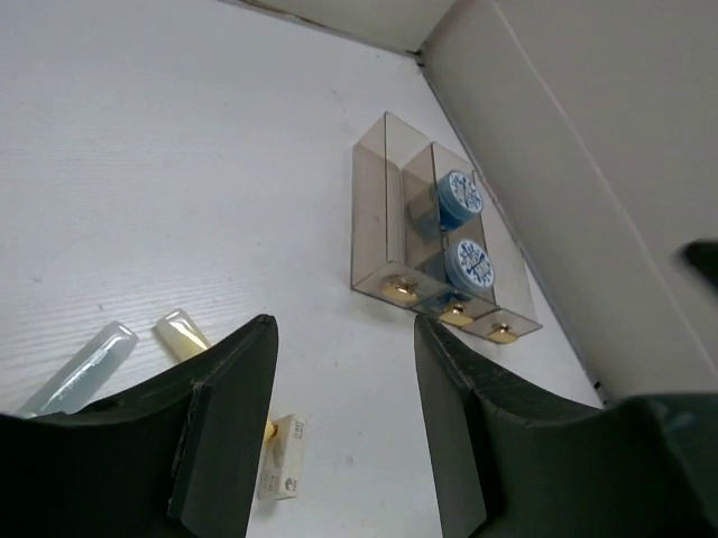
Camera distance of point (x=634, y=266)?
=> It's about 26.9 inches away.
Looking at this photo, what's the depth of point (x=590, y=92)?
=> Roughly 27.0 inches.
Check whether the distance from the camera to point (x=269, y=462) is below 6 inches.
=> no
In this picture, how far from the camera is point (x=420, y=215)?
=> It's roughly 21.2 inches from the lens.
Find the distance between point (x=429, y=312) and the camera.
=> Close to 19.6 inches.
Tell me how far it is between point (x=420, y=215) and point (x=481, y=291).
=> Best guess: 4.9 inches.
36 inches: is point (x=481, y=291) farther than that from the camera?
=> no
